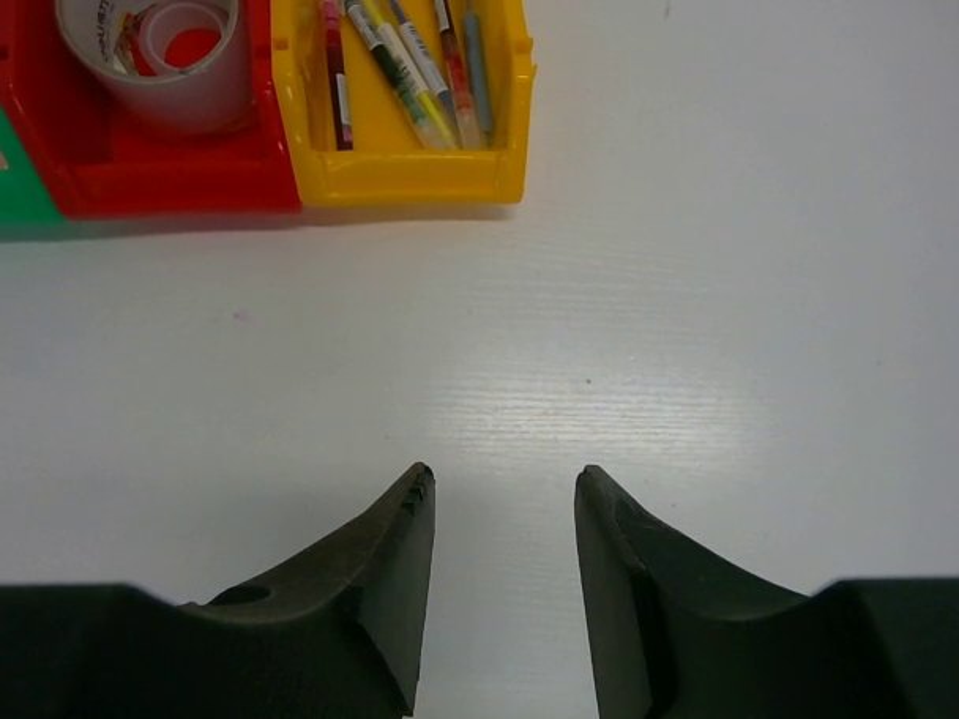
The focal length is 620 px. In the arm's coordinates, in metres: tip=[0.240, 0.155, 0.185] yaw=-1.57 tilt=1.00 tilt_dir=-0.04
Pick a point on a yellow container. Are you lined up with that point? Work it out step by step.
Yellow container: pixel (387, 169)
Where the gripper would land if lowered straight down: (486, 480)
Gap right in the picture ≈ -0.050 m
Gap up in the picture ≈ 0.157 m
Picture right, in the arm's axes = (cos(yaw), sin(yaw)) = (cos(-1.57), sin(-1.57)) = (0.001, -1.000)
Picture up, in the arm's axes = (-sin(yaw), cos(yaw)) = (1.000, 0.001)
Move = gap right × picture right + gap up × picture up = -0.050 × (0.001, -1.000) + 0.157 × (1.000, 0.001) = (0.157, 0.050) m
New position = tip + move = (0.240, 0.155) + (0.157, 0.050) = (0.397, 0.205) m
Distance to move = √(0.157² + 0.050²) = 0.165 m
Lined up (within 0.02 m)? 0.165 ≥ 0.02, so no
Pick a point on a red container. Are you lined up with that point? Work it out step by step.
Red container: pixel (103, 166)
Where the gripper would land if lowered straight down: (486, 480)
Gap right in the picture ≈ -0.185 m
Gap up in the picture ≈ 0.151 m
Picture right, in the arm's axes = (cos(yaw), sin(yaw)) = (cos(-1.57), sin(-1.57)) = (0.001, -1.000)
Picture up, in the arm's axes = (-sin(yaw), cos(yaw)) = (1.000, 0.001)
Move = gap right × picture right + gap up × picture up = -0.185 × (0.001, -1.000) + 0.151 × (1.000, 0.001) = (0.151, 0.185) m
New position = tip + move = (0.240, 0.155) + (0.151, 0.185) = (0.391, 0.340) m
Distance to move = √(0.151² + 0.185²) = 0.239 m
Lined up (within 0.02 m)? 0.239 ≥ 0.02, so no
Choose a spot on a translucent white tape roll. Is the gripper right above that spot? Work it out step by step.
Translucent white tape roll: pixel (205, 98)
Where the gripper would land if lowered straight down: (486, 480)
Gap right in the picture ≈ -0.139 m
Gap up in the picture ≈ 0.188 m
Picture right, in the arm's axes = (cos(yaw), sin(yaw)) = (cos(-1.57), sin(-1.57)) = (0.001, -1.000)
Picture up, in the arm's axes = (-sin(yaw), cos(yaw)) = (1.000, 0.001)
Move = gap right × picture right + gap up × picture up = -0.139 × (0.001, -1.000) + 0.188 × (1.000, 0.001) = (0.188, 0.139) m
New position = tip + move = (0.240, 0.155) + (0.188, 0.139) = (0.428, 0.294) m
Distance to move = √(0.188² + 0.139²) = 0.234 m
Lined up (within 0.02 m)? 0.234 ≥ 0.02, so no
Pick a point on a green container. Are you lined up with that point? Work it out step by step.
Green container: pixel (26, 204)
Where the gripper would land if lowered straight down: (486, 480)
Gap right in the picture ≈ -0.225 m
Gap up in the picture ≈ 0.135 m
Picture right, in the arm's axes = (cos(yaw), sin(yaw)) = (cos(-1.57), sin(-1.57)) = (0.001, -1.000)
Picture up, in the arm's axes = (-sin(yaw), cos(yaw)) = (1.000, 0.001)
Move = gap right × picture right + gap up × picture up = -0.225 × (0.001, -1.000) + 0.135 × (1.000, 0.001) = (0.135, 0.225) m
New position = tip + move = (0.240, 0.155) + (0.135, 0.225) = (0.375, 0.380) m
Distance to move = √(0.135² + 0.225²) = 0.262 m
Lined up (within 0.02 m)? 0.262 ≥ 0.02, so no
